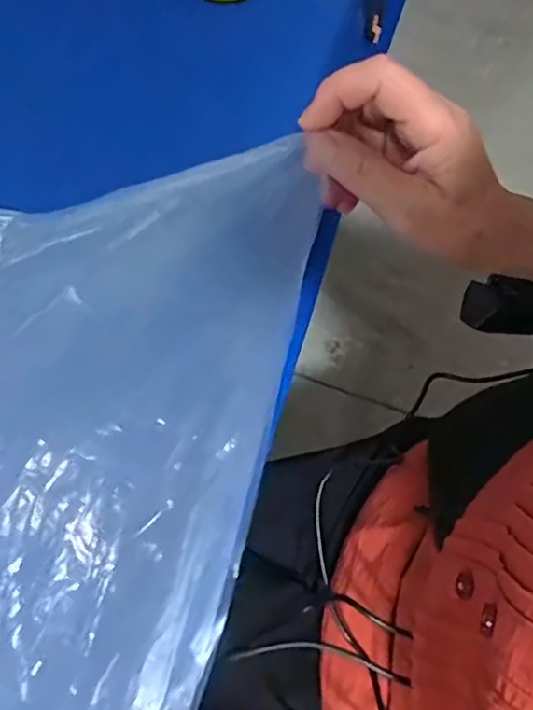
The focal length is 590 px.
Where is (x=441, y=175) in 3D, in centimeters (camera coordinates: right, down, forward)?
(9.0, -9.2, 28.8)

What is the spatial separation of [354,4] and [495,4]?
1.164 metres

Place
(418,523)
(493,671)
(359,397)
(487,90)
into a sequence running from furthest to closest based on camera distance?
(487,90) → (359,397) → (418,523) → (493,671)

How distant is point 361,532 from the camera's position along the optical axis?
0.439 metres

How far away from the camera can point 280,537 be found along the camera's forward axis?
53.0 cm

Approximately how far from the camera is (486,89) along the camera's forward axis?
1.386m

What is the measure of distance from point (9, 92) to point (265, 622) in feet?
1.958

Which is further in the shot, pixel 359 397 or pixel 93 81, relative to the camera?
pixel 359 397

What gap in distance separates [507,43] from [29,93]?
1.299 metres

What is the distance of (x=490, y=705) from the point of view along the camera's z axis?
0.732 feet

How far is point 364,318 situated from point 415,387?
173mm

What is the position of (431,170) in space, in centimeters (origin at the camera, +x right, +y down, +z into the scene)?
(8.6, -9.6, 29.0)

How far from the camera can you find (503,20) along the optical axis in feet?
4.785

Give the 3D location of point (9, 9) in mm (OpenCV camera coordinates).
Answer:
(-269, -363, 595)

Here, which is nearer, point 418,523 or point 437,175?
point 437,175

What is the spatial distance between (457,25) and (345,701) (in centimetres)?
154.5

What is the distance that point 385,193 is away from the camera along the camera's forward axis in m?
0.293

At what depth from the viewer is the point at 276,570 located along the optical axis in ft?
1.686

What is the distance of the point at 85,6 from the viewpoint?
58.7 centimetres

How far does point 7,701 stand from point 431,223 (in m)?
0.306

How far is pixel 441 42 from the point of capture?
1.384 meters

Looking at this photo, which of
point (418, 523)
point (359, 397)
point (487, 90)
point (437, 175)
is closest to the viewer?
point (437, 175)

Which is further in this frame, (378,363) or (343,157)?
(378,363)
